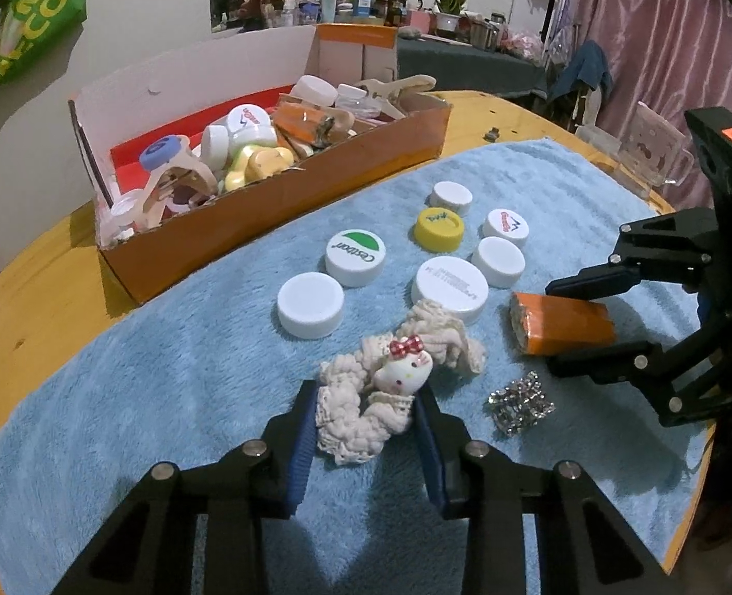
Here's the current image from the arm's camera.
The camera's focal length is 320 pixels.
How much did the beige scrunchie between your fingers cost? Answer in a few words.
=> I can't tell from a photo.
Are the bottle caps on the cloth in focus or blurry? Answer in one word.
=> Focused
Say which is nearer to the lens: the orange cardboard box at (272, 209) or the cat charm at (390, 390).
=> It's the cat charm.
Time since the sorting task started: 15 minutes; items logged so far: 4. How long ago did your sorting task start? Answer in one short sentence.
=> The sorting task started 15 minutes ago.
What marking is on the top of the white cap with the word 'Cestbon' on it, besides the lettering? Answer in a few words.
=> A green patch
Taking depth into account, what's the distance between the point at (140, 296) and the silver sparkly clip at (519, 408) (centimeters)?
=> roughly 19.7 centimeters
